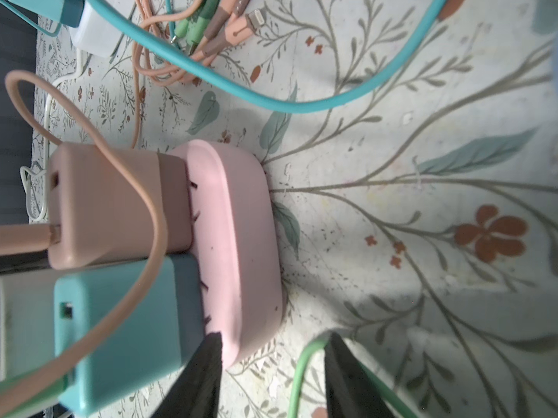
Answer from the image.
From the camera, how far is pixel column 509, row 128?
[A] 0.075m
[B] 0.040m
A
Tell me by how much pixel column 246, row 291 is farther from the camera than pixel column 514, row 145.
[A] 0.012m
[B] 0.026m
[C] 0.058m
[D] 0.127m
B
pixel column 270, row 128 further than 0.055m from cam
[A] Yes
[B] No
A
Let me know the depth of pixel column 418, row 347.
[A] 0.155m
[B] 0.091m
[C] 0.266m
B
I need the actual distance from pixel column 71, row 4 to pixel column 514, row 145, not the on-screen one.
[A] 0.590m
[B] 1.152m
[C] 2.247m
[D] 0.303m
D
If you measured from the camera, would pixel column 71, row 4 or pixel column 489, row 214 be closer?
[A] pixel column 489, row 214
[B] pixel column 71, row 4
A
